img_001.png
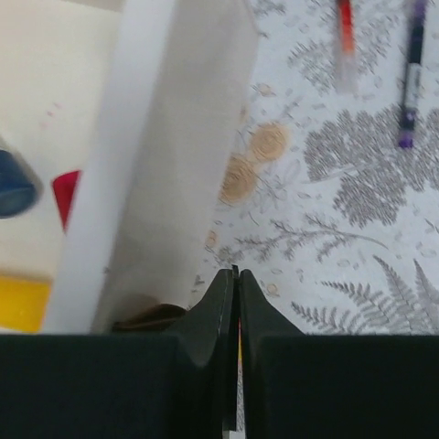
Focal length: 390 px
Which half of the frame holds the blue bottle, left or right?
left

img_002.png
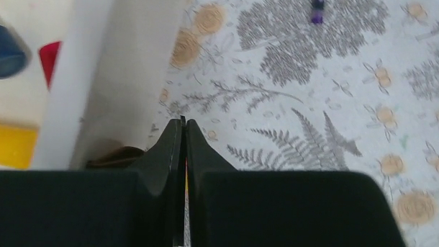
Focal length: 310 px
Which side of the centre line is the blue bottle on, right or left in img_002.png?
left

